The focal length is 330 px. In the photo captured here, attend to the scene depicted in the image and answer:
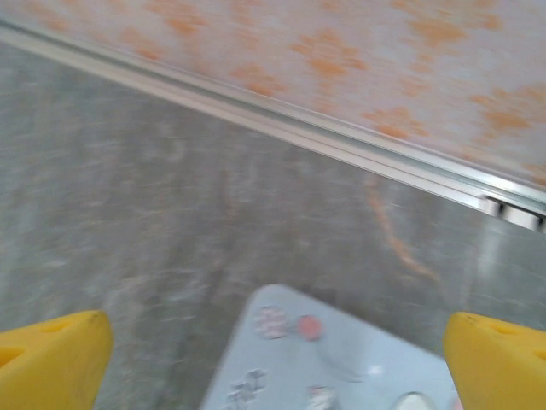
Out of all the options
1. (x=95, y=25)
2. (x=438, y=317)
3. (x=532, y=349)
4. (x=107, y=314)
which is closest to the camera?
(x=532, y=349)

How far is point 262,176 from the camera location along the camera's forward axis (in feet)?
0.90

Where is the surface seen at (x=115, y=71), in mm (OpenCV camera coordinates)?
(-160, -130, 330)

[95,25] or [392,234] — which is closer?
[392,234]

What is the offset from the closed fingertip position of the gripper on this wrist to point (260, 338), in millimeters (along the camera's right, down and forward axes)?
(-8, 34, 75)

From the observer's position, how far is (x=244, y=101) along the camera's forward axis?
30.7 cm

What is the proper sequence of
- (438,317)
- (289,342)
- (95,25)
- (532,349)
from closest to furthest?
1. (532,349)
2. (289,342)
3. (438,317)
4. (95,25)

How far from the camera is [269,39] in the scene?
268 mm

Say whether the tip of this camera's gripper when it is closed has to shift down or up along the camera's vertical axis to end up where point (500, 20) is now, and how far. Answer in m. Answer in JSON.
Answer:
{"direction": "up", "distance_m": 0.132}

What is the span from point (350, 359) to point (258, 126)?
19.9 centimetres

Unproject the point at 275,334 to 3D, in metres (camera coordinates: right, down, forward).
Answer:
(-0.001, 0.067, 0.168)

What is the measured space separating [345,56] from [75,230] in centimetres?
26.1

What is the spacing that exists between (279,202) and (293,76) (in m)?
0.12

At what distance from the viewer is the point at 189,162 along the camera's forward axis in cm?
28.7

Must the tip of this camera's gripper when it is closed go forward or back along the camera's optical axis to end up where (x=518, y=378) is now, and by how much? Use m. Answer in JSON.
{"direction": "back", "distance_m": 0.027}

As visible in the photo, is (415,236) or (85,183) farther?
(85,183)

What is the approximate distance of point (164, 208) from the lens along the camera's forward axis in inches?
10.90

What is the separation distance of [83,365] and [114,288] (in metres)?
0.20

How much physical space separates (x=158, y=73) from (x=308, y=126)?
0.535 ft

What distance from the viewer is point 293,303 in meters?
0.17

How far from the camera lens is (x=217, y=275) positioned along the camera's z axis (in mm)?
256

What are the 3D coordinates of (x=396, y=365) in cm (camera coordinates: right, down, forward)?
(5.8, 7.9, 16.0)

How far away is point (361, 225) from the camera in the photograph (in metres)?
0.26

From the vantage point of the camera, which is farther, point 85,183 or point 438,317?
point 85,183

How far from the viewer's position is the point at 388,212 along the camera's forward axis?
256 mm

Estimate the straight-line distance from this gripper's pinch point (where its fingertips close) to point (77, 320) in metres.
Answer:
0.05

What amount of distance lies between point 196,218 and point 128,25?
0.715 feet
